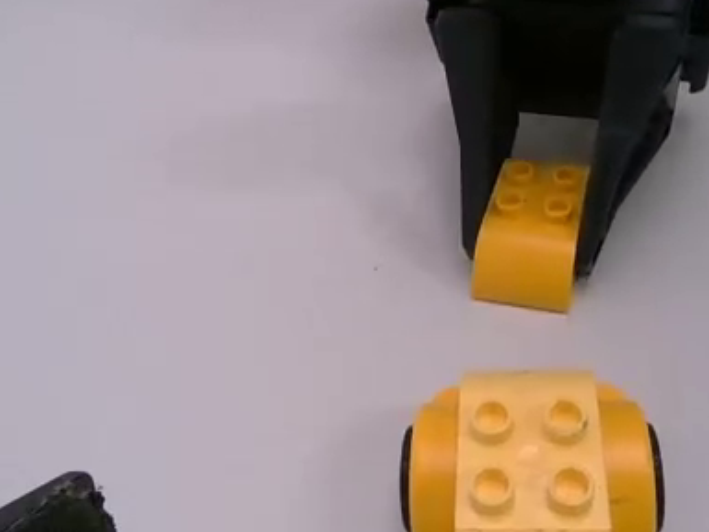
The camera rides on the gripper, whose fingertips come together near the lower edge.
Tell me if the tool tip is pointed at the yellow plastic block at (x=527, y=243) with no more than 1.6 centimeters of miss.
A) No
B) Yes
A
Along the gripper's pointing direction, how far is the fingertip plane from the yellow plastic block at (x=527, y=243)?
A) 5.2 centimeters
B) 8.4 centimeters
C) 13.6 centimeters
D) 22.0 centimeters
C
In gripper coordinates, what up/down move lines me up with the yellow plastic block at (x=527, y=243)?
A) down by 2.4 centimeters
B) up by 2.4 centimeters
A
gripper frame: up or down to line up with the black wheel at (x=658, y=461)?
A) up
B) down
B
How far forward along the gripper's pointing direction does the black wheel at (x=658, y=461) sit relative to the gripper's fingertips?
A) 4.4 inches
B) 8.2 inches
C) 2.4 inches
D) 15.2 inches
C
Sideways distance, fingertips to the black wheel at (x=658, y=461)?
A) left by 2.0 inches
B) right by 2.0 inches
B
